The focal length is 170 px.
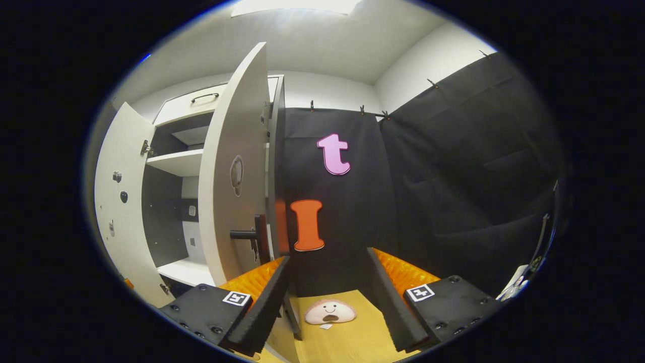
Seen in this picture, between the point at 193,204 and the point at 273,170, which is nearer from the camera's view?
the point at 273,170

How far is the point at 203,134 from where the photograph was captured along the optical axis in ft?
1.68

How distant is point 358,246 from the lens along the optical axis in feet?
2.77

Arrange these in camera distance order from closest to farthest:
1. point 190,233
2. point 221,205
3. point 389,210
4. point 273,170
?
point 221,205
point 273,170
point 190,233
point 389,210

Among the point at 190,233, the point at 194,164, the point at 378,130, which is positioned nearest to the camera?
the point at 194,164

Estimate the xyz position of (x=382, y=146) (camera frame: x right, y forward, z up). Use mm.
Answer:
(400, 1024, 296)

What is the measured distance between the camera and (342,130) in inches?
39.51

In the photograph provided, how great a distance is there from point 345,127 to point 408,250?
986mm

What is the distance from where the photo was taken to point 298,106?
3.369 feet

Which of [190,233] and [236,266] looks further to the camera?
[190,233]

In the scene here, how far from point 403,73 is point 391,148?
4.105ft

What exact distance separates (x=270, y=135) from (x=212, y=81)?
2.05m

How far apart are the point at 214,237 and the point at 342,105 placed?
72.42 inches

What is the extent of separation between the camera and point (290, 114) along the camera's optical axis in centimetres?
96.9

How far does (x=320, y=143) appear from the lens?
936 millimetres

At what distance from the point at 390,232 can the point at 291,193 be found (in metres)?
0.65

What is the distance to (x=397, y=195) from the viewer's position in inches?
37.31

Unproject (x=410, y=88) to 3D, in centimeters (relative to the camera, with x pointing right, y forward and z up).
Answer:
(88.6, 120.3, 112.1)

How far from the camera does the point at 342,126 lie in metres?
1.01

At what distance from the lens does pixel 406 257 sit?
811mm

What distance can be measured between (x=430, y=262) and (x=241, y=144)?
1.01 metres

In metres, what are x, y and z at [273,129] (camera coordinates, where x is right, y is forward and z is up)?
(-0.132, 0.382, 0.164)

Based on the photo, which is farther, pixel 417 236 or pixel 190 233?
pixel 417 236
